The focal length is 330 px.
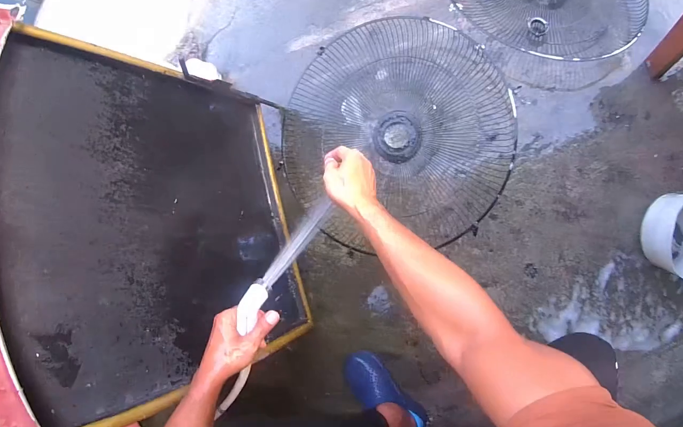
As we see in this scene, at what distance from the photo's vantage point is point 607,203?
50.0 cm

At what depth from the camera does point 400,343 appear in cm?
70.0

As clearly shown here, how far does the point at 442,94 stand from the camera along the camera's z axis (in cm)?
64.6

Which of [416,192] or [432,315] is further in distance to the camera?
[416,192]

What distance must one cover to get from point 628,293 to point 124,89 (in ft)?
3.440

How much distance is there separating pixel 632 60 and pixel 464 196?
548 millimetres

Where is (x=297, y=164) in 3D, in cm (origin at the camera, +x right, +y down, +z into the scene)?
(-10.7, -11.7, 78.0)

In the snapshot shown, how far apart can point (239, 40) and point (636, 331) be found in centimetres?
138.6

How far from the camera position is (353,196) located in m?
0.470

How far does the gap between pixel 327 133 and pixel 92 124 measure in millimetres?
514

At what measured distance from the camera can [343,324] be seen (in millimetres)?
761

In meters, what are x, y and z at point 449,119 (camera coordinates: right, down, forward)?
(0.228, -0.193, 0.644)

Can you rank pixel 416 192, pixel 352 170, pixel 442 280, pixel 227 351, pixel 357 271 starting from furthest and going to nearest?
pixel 357 271, pixel 416 192, pixel 352 170, pixel 227 351, pixel 442 280

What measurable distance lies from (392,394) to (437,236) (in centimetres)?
38.0

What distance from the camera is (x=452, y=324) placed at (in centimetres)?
33.3

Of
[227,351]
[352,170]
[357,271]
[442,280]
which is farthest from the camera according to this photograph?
[357,271]

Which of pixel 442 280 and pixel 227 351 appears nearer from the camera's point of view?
pixel 442 280

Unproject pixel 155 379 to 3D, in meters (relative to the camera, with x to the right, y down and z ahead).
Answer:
(-0.272, 0.255, 0.387)

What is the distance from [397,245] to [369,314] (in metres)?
0.384

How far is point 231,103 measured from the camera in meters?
0.686

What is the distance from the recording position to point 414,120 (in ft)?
2.234

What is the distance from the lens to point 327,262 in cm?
78.7
